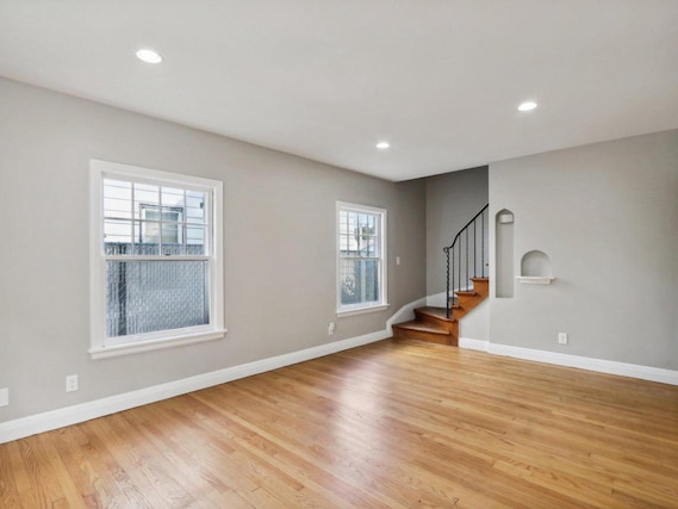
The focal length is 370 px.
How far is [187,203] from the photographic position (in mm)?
3759

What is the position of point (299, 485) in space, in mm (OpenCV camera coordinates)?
(-229, 1335, 2151)

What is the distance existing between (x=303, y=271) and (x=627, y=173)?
3874 millimetres

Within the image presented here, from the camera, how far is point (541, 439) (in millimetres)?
2715

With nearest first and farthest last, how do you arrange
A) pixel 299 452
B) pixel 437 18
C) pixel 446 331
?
1. pixel 437 18
2. pixel 299 452
3. pixel 446 331

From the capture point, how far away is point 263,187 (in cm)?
437

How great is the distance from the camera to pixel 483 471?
230cm

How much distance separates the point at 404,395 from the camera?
141 inches

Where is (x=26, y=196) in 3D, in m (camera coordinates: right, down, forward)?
(-2.34, -0.44, 2.75)

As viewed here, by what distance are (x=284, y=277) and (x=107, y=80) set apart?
266cm

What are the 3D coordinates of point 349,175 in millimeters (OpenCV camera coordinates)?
(155, -1171, 5554)

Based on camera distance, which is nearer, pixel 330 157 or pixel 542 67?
pixel 542 67

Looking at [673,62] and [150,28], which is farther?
[673,62]

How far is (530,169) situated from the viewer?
482cm

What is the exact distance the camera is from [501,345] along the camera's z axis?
5.06 metres

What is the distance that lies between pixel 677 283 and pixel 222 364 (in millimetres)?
4804

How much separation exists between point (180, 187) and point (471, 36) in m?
2.84

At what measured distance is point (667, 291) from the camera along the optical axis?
156 inches

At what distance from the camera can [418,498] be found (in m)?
2.03

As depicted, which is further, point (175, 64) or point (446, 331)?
point (446, 331)

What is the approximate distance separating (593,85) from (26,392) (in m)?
4.84

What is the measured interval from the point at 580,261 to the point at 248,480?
4.26 m

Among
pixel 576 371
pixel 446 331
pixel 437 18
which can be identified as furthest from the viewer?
pixel 446 331
